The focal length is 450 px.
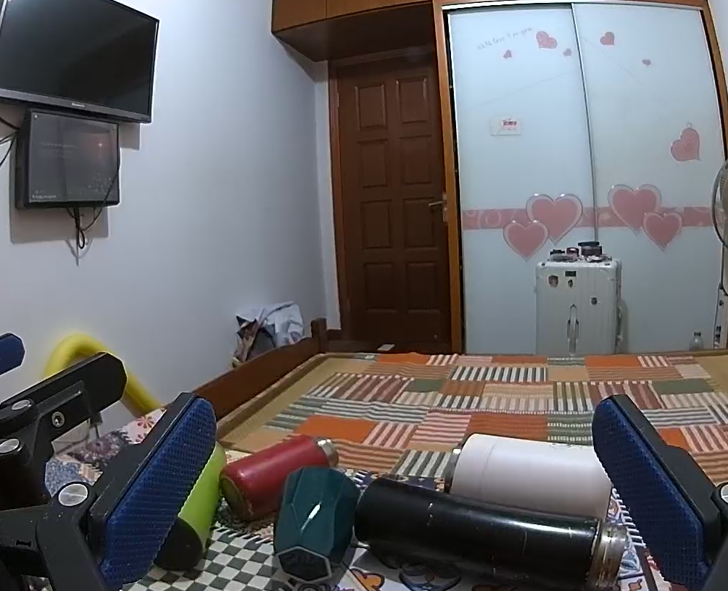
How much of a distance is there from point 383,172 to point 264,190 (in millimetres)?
878

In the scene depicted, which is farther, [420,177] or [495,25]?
[420,177]

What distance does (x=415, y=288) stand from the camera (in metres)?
2.958

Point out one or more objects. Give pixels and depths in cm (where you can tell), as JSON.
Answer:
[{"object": "white flask", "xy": [531, 473], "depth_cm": 32.3}, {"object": "dark teal faceted cup", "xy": [309, 520], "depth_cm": 31.5}, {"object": "black flask", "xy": [481, 527], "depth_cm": 28.4}, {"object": "red cup", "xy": [270, 471], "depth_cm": 41.1}, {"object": "green bottle", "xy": [192, 509]}, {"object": "bed", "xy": [560, 397], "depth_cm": 105.7}]

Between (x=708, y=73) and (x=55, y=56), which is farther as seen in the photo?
(x=708, y=73)

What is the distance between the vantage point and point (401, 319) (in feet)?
9.930

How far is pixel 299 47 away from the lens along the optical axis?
2.613 m

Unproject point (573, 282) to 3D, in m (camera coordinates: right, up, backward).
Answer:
(0.868, 0.047, -1.721)

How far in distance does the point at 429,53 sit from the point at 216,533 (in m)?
2.975

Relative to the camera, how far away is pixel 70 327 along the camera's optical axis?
1.239 metres

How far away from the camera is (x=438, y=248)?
2.859 meters

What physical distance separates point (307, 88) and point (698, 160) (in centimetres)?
248.7

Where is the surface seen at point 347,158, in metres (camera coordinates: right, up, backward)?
(-0.121, 0.938, -2.984)

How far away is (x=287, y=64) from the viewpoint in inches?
101.52

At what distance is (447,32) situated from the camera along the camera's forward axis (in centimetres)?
205.6

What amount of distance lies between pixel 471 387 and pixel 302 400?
466 mm

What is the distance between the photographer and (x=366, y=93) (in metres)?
2.860

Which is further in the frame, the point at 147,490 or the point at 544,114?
the point at 544,114
